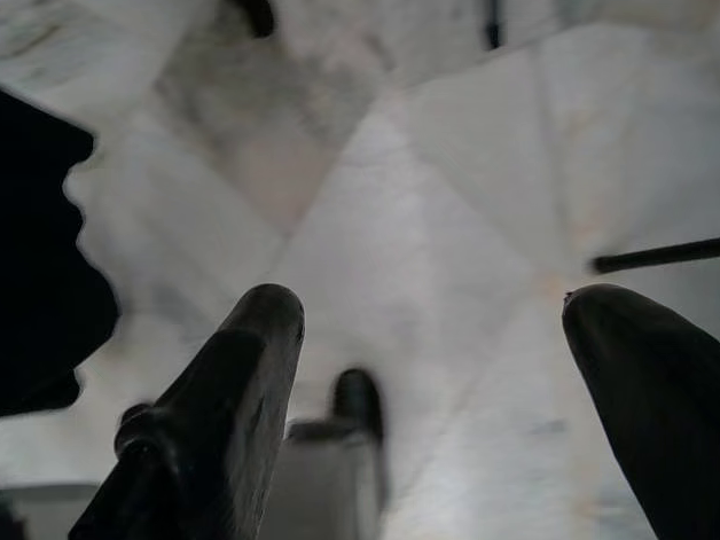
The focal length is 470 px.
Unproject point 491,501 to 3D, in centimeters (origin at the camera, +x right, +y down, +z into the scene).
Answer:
(17.0, 29.9, 59.8)

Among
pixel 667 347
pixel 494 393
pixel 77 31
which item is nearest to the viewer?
pixel 667 347

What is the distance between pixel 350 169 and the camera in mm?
624

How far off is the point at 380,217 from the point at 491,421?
0.303 metres

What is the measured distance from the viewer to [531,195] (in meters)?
0.598

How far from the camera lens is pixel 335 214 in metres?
0.625

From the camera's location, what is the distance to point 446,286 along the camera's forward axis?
60.5 cm

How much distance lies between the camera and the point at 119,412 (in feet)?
2.169

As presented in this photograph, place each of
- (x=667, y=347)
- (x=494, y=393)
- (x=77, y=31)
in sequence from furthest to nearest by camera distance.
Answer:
(x=77, y=31) > (x=494, y=393) > (x=667, y=347)

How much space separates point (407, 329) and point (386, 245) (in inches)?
4.48

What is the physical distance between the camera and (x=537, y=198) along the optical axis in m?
0.597

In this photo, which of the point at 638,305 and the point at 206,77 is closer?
the point at 638,305

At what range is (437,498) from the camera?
606 mm

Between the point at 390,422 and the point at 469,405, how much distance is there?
0.347 feet

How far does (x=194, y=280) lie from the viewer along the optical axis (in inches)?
25.82

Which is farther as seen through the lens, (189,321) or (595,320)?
(189,321)

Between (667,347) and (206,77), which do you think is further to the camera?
(206,77)

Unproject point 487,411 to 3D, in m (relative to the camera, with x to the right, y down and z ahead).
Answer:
(0.165, 0.182, 0.599)

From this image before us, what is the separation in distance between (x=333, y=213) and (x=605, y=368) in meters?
0.555

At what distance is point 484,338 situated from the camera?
0.600 m

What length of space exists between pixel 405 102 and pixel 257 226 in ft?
0.862

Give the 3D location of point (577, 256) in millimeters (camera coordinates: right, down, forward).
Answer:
(279, -18, 591)

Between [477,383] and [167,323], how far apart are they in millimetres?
433
